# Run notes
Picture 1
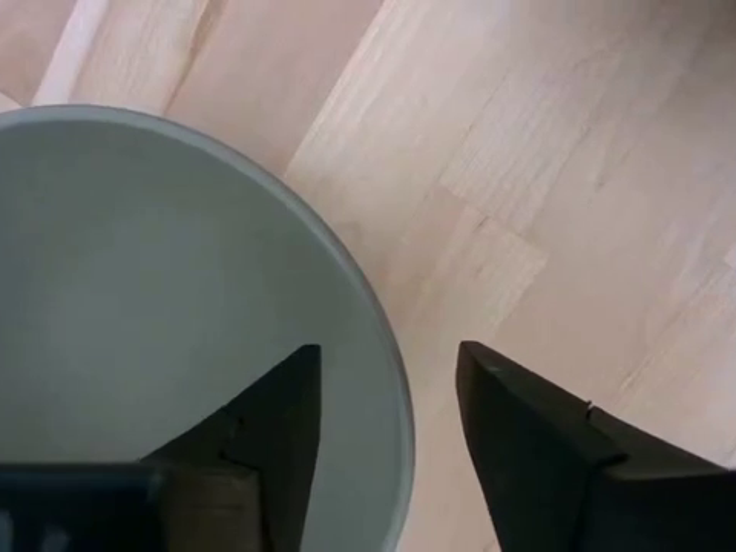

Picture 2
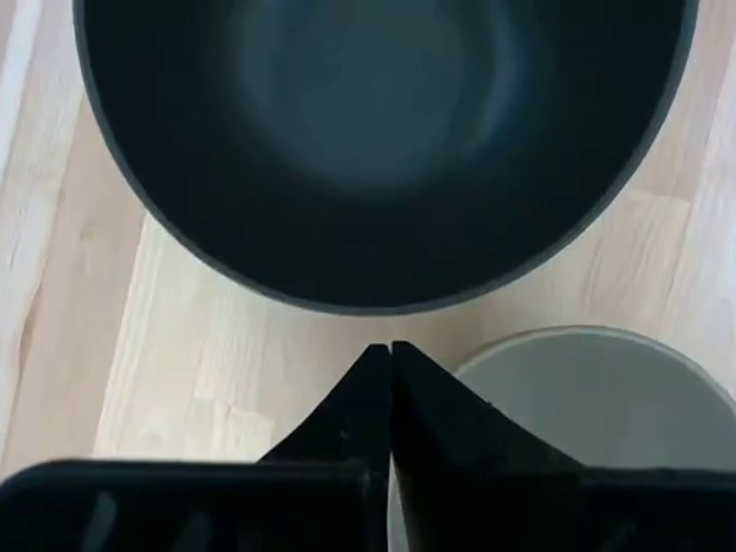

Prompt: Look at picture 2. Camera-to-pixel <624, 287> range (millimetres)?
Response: roughly 264 millimeters

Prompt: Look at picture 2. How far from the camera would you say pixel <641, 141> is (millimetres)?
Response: roughly 134 millimeters

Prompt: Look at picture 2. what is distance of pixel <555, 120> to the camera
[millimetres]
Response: roughly 178 millimeters

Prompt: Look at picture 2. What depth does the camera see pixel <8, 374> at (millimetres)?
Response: roughly 254 millimeters

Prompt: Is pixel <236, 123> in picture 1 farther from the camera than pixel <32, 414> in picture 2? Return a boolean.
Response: false

